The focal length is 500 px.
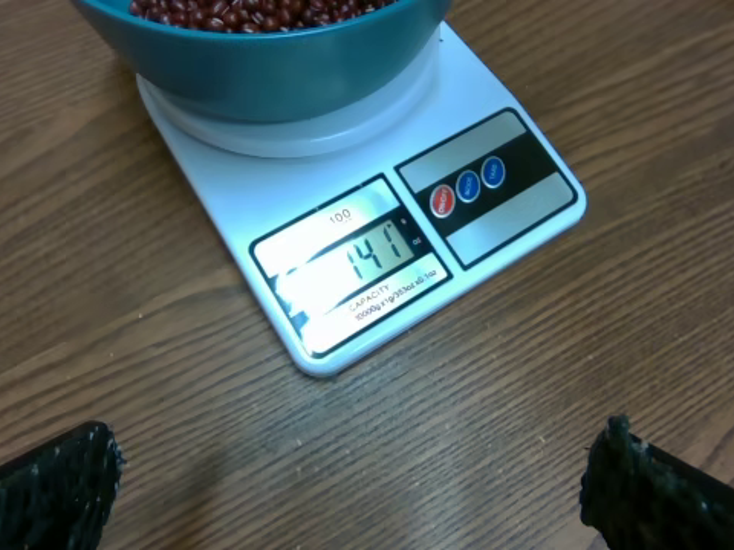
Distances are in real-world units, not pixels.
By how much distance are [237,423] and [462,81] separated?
0.186 metres

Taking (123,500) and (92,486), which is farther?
(123,500)

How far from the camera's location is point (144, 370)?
0.204 meters

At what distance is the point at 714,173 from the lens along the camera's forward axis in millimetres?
254

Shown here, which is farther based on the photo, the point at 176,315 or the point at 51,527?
the point at 176,315

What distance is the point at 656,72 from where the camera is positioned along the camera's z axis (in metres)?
0.277

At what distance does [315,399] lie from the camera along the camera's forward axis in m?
0.203

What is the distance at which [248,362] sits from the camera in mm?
207

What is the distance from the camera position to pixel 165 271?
0.725ft

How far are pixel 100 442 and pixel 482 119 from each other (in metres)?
0.204

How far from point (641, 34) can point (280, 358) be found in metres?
0.274

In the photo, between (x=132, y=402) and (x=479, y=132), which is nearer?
(x=132, y=402)

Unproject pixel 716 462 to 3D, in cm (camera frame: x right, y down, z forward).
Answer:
(14.2, 7.6, 20.1)

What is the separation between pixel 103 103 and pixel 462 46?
0.609 ft

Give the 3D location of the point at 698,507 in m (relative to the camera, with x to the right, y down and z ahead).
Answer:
(0.045, 0.032, 0.067)

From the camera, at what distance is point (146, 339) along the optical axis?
209 millimetres

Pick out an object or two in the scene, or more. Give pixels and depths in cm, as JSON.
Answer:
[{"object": "small display", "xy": [360, 251], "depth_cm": 20.8}]

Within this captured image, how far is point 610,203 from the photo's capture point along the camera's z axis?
0.801 ft
